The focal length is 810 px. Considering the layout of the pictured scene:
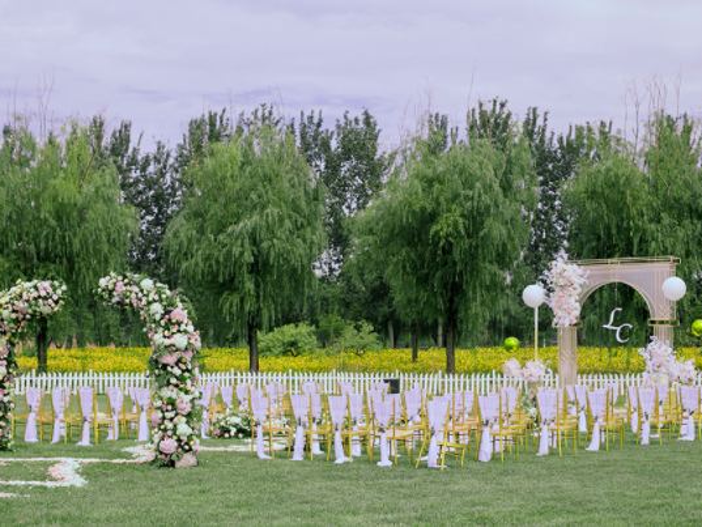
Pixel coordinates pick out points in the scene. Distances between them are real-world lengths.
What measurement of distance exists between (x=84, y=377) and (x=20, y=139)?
25.4 feet

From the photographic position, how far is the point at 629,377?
69.4ft

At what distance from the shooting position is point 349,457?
11.2 m

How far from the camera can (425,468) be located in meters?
10.6

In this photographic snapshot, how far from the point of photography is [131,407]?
16417 millimetres

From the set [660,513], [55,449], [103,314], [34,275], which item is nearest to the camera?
[660,513]

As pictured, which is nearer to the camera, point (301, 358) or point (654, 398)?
point (654, 398)

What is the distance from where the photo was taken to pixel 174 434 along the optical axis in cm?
1047

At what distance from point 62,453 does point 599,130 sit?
20291 millimetres

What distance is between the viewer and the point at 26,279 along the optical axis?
23445 millimetres

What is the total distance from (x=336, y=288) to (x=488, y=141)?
53.6ft

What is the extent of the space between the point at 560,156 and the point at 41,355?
28.1 m

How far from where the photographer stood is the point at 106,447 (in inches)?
498

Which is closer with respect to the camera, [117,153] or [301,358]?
[301,358]

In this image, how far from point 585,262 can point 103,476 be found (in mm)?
12737

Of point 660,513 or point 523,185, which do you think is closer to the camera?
point 660,513

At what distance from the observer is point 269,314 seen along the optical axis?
24006mm

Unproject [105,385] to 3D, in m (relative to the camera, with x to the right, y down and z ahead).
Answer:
(-6.70, 3.32, 22.22)

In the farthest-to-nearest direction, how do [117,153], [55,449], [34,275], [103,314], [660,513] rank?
[117,153] → [103,314] → [34,275] → [55,449] → [660,513]

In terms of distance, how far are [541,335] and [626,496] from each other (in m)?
37.9

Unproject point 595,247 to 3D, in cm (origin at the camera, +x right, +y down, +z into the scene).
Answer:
(737, -47, 2453)

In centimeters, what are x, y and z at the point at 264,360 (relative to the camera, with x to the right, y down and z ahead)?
(-279, 313, 2633)

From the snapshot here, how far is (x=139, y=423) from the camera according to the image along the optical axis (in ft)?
45.3
